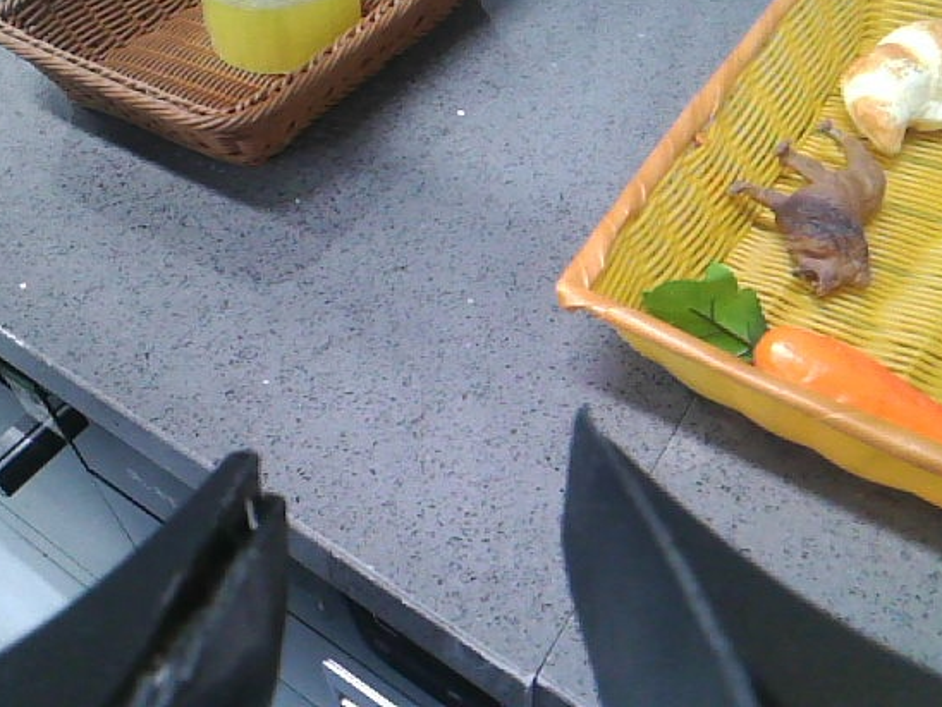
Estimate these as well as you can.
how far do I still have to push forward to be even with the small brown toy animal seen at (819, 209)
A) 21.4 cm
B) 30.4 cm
B
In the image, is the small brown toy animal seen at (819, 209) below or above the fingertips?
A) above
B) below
A
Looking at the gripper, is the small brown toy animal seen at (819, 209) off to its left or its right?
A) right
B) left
A
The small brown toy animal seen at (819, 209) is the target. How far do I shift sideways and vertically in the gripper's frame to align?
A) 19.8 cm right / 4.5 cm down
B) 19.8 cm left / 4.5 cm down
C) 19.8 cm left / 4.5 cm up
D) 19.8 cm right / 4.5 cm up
A
